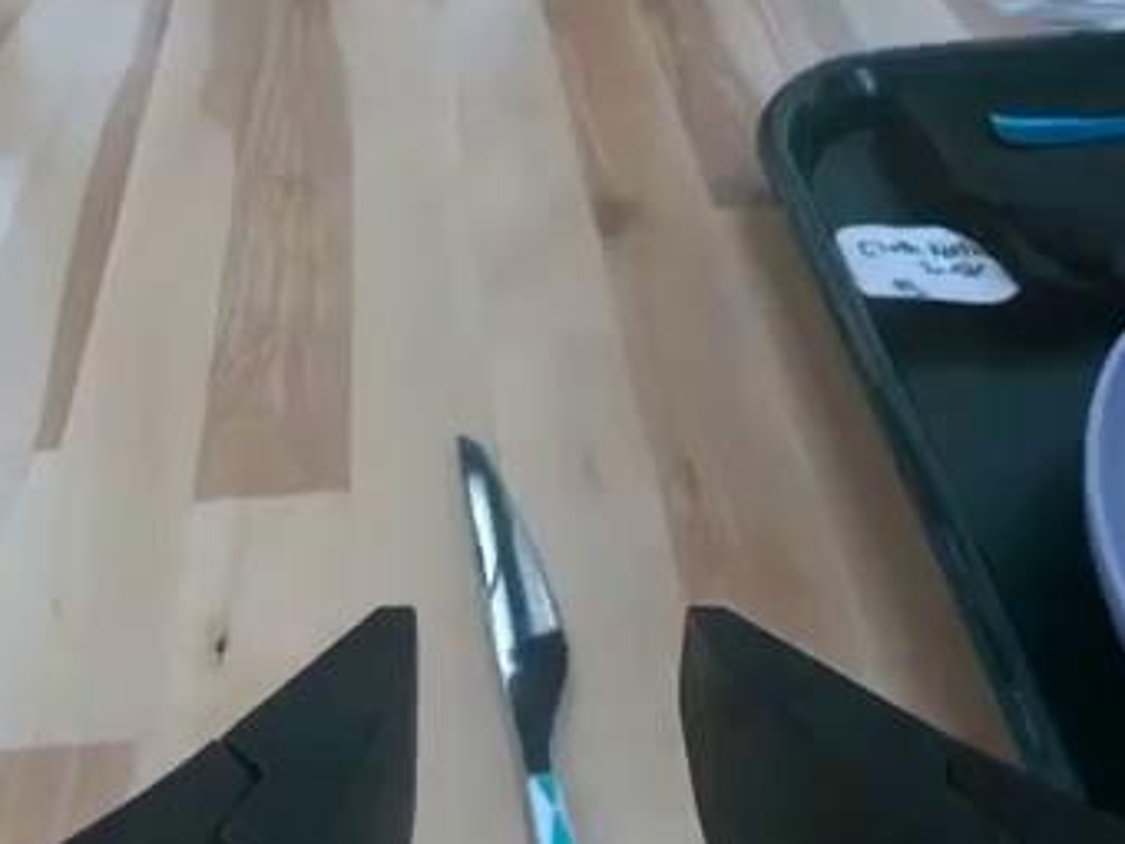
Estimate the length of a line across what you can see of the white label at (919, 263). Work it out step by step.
True span ~ 5.0 cm
Edges: (846, 258), (1005, 270)
Span in the image = sqrt((1005 - 846)**2 + (270 - 258)**2) = 159 px
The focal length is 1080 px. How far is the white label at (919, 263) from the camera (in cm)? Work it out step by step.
Distance = focal length * true span / span in the image = 1080 * 5.0 / 159 = 34.0 cm
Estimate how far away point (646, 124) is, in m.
0.422
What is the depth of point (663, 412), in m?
0.319
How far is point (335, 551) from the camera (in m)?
0.294
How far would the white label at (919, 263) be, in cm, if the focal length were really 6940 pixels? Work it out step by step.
Distance = focal length * true span / span in the image = 6940 * 5.0 / 159 = 218.2 cm
